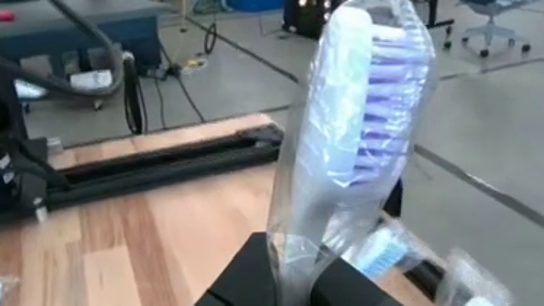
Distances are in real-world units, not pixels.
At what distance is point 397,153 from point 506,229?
214.7cm

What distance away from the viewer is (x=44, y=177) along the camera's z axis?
54.1 cm

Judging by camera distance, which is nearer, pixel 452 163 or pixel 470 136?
pixel 452 163

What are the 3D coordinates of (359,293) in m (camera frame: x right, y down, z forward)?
(0.014, 0.022, 0.074)

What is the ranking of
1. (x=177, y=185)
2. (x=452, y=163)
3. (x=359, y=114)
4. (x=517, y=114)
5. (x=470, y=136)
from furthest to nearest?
(x=517, y=114), (x=470, y=136), (x=452, y=163), (x=177, y=185), (x=359, y=114)

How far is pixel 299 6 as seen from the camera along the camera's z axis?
4.968 meters

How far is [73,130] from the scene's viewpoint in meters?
2.935

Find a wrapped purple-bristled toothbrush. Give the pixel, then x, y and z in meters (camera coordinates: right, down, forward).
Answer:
[356,82], at (0.014, -0.012, 0.080)

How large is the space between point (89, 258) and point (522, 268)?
1.739 meters

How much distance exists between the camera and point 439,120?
3051 mm

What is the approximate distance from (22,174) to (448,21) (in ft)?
16.391

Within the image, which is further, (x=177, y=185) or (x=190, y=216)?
(x=177, y=185)

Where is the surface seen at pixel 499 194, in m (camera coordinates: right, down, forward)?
(1.031, 0.193, 2.228)

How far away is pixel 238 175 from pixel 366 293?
54.1 cm

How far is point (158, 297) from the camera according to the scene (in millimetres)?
406

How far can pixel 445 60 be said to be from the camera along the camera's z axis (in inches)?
164.72

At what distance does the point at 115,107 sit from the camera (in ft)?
10.866

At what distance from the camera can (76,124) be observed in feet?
9.973
